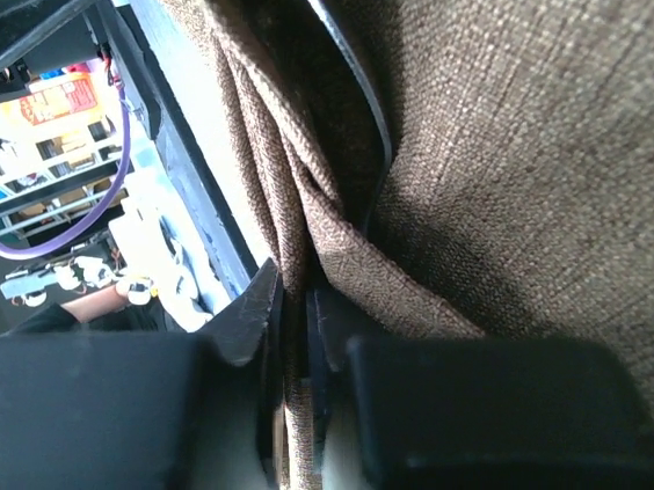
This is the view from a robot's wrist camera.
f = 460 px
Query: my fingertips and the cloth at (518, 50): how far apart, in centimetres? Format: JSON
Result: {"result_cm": 10.6}
